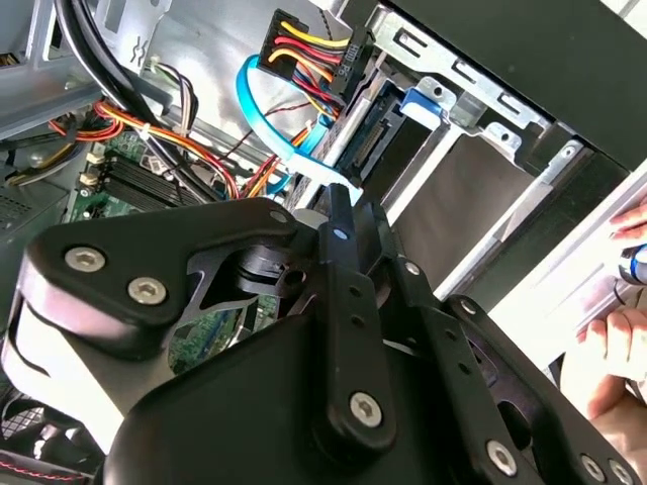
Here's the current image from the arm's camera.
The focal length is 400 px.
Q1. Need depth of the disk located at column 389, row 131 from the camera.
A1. 173 millimetres.

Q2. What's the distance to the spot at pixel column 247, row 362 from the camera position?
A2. 71 millimetres.

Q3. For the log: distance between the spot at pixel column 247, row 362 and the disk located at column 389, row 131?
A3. 130 millimetres.

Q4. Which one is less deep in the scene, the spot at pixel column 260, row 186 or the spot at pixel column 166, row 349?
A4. The spot at pixel column 166, row 349.

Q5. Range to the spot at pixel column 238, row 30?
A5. 287 millimetres.

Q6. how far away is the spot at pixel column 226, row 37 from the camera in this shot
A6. 289 millimetres.

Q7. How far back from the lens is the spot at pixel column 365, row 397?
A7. 66 millimetres.

